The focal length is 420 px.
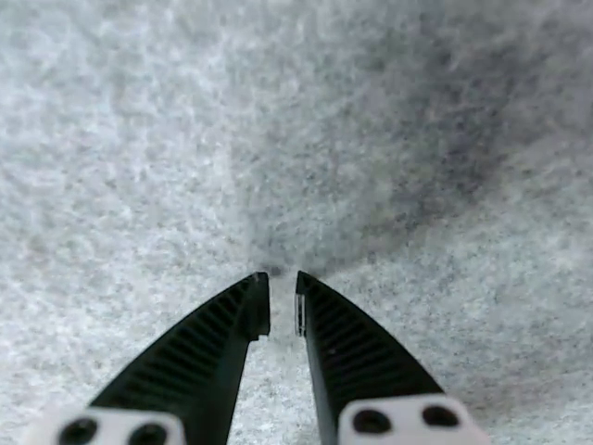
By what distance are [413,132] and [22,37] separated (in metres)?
0.096

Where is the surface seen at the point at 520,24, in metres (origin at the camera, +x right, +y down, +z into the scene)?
(0.055, -0.045, 0.099)

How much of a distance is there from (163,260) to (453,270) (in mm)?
99

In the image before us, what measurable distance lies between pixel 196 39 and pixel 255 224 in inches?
2.21

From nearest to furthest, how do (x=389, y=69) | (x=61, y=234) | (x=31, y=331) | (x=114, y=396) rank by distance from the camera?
(x=114, y=396) → (x=389, y=69) → (x=61, y=234) → (x=31, y=331)

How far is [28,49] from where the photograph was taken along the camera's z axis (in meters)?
0.094

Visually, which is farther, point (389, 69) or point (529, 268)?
point (529, 268)

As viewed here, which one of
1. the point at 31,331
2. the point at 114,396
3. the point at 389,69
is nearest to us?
the point at 114,396

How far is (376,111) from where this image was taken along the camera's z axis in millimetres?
110

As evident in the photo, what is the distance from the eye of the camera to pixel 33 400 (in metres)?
0.182

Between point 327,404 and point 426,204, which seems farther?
point 426,204

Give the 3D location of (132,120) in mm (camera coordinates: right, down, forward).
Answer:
(-38, -24, 106)

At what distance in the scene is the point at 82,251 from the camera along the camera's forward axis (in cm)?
13.2

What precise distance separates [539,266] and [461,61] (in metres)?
0.087

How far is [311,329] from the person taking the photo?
106 millimetres

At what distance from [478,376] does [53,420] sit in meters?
0.180

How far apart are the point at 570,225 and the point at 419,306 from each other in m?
0.057

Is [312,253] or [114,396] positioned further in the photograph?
[312,253]

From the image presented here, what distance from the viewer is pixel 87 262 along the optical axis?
0.135m

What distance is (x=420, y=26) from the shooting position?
0.320 feet

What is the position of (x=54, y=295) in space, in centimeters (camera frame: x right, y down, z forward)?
(-7.8, 2.6, 14.3)

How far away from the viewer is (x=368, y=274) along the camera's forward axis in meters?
0.148

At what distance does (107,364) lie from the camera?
6.68 inches
